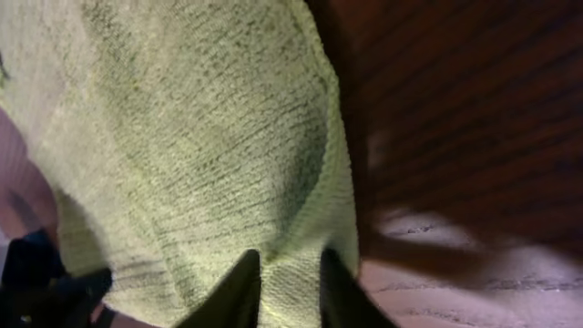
the green cloth @ [200, 137] distance to camera (millimetres): 113
depth order the surface at [112, 96] vs the surface at [486, 87] - farther: surface at [112, 96]
depth at the surface at [465, 87] (millimetres): 63
dist the green cloth @ [200, 137] to the surface at [416, 109] (millimetres): 77
the surface at [356, 210] or the surface at [86, 101] farther away: surface at [86, 101]
the surface at [336, 122] z-depth (millimetres): 78
the surface at [416, 109] depth from viewpoint (millimetres): 70
